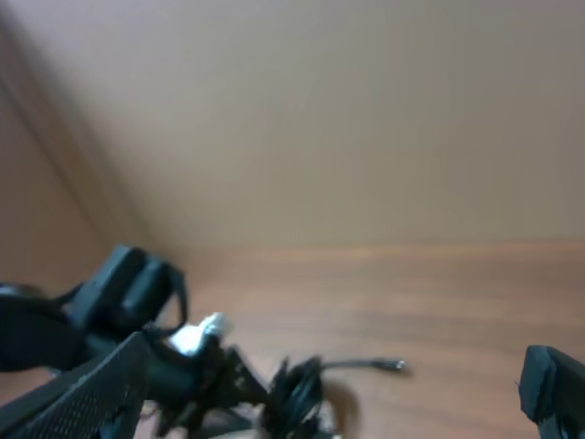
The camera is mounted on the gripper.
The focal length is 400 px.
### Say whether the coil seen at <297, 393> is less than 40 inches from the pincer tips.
yes

